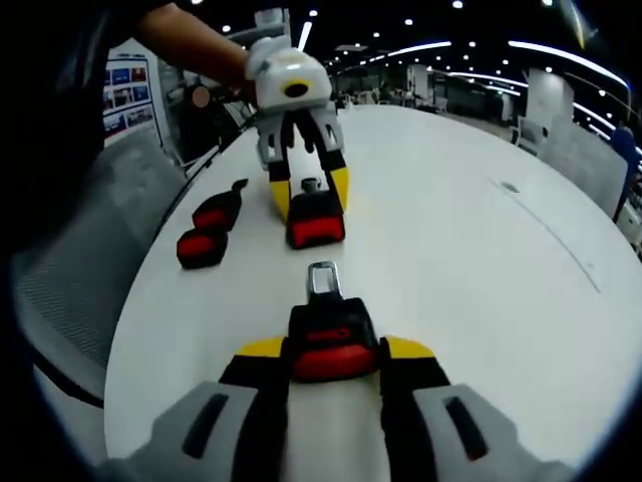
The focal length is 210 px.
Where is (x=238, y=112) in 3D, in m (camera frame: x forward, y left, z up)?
(0.977, 0.528, 0.779)

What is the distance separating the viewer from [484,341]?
11.2 centimetres

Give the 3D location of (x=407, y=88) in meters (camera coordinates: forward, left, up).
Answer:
(4.291, -2.139, 4.278)

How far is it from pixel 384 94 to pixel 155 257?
6195 mm

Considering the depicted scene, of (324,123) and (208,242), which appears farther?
(324,123)

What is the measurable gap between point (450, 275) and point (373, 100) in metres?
6.121

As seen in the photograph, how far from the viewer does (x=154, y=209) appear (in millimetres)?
285

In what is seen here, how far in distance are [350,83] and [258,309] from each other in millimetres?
6712

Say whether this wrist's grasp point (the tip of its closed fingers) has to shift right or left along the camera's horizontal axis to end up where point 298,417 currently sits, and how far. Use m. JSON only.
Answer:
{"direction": "left", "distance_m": 0.022}

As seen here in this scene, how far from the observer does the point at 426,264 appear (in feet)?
0.566

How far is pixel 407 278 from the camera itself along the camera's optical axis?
16.4 centimetres

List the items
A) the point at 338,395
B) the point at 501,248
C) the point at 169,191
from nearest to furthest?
1. the point at 338,395
2. the point at 501,248
3. the point at 169,191

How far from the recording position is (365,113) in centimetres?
92.6

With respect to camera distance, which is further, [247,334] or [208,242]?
[208,242]

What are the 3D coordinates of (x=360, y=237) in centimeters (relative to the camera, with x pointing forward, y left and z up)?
(20.6, -3.1, 0.9)

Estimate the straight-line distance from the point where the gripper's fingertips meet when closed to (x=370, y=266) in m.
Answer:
0.075

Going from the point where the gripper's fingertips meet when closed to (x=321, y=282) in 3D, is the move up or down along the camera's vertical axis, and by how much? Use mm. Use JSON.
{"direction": "up", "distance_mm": 34}

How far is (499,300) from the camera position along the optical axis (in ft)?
0.437

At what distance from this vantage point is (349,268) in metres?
0.177

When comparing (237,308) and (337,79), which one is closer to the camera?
(237,308)

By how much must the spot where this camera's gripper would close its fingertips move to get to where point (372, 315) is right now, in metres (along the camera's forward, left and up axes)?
(0.017, -0.027, 0.013)

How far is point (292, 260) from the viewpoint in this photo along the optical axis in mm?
190

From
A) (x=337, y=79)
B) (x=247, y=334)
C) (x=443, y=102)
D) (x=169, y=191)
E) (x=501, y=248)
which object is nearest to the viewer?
(x=247, y=334)

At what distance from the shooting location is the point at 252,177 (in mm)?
356

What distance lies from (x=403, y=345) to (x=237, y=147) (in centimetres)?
70.9

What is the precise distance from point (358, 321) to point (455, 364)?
0.248ft

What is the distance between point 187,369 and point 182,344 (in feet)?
0.075
